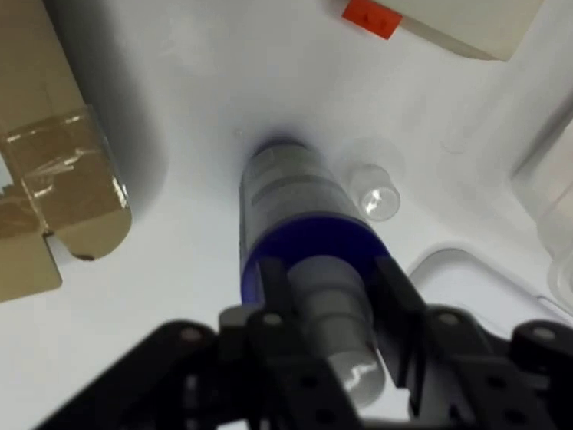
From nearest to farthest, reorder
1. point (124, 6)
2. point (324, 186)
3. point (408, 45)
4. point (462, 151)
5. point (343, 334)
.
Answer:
point (343, 334) < point (324, 186) < point (124, 6) < point (408, 45) < point (462, 151)

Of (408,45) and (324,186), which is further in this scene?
(408,45)

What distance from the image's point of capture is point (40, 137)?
0.816 feet

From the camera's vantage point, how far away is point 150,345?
0.11 meters

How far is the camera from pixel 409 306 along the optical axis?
140 millimetres

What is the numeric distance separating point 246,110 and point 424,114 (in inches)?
3.82

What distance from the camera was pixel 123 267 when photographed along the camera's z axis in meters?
0.34

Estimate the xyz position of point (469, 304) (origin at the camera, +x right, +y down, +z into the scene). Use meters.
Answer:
(0.108, 0.054, 0.350)

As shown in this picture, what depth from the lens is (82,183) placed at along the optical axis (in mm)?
260

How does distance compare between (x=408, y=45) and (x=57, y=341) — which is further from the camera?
(x=57, y=341)

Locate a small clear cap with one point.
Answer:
(377,194)

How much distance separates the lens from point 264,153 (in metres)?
0.29

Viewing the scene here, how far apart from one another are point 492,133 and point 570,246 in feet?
0.37

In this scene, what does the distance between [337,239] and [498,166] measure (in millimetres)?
196

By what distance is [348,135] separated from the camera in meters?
0.32

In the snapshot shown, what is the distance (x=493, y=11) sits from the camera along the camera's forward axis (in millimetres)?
263

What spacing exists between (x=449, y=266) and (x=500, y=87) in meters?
0.10

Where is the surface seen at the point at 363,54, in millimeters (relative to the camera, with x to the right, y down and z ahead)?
(40, -84, 304)
